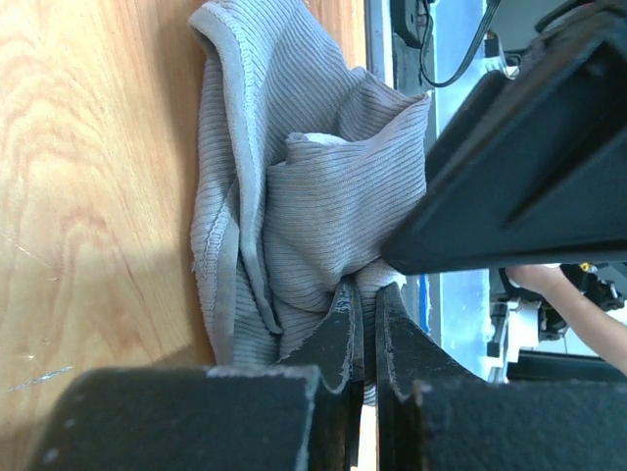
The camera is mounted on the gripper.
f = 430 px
Prompt: remaining TCP advance to the cloth near (x=313, y=132)?
Response: 0.026 m

Prompt: so is the cloth near (x=313, y=132) left of the tool tip or what
Yes or no?
Response: yes

